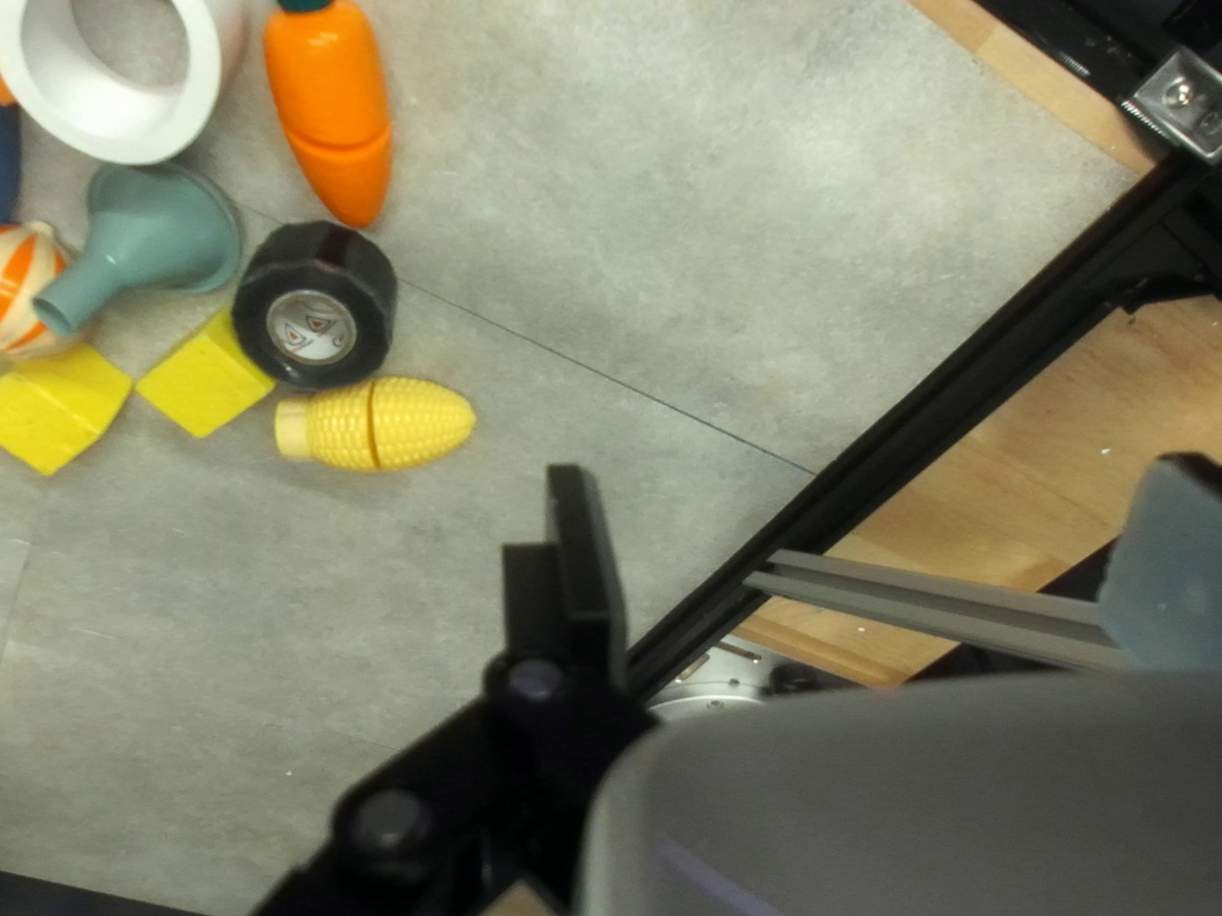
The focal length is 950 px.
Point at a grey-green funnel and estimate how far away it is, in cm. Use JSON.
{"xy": [148, 240], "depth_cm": 32.0}
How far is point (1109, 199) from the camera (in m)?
0.33
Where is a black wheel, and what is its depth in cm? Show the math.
Location: (316, 306)
Opposite edges: (242, 277), (391, 333)
Apparent span = sqrt((391 - 242)**2 + (333 - 277)**2) = 159 px
Real span ~ 5.4 cm
Distance = focal length * real span / apparent span = 950 * 5.4 / 159 = 32.3 cm
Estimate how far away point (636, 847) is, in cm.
7.2
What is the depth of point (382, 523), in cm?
44.6
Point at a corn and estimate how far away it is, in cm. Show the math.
Location: (381, 425)
Opposite edges: (273, 427), (475, 421)
Apparent span = sqrt((475 - 273)**2 + (427 - 421)**2) = 202 px
Real span ~ 7.9 cm
Distance = focal length * real span / apparent span = 950 * 7.9 / 202 = 37.2 cm
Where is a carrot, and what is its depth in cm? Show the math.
Location: (330, 114)
Opposite edges: (281, 125), (387, 102)
Apparent span = sqrt((387 - 281)**2 + (125 - 102)**2) = 108 px
Real span ~ 3.3 cm
Distance = focal length * real span / apparent span = 950 * 3.3 / 108 = 29.0 cm
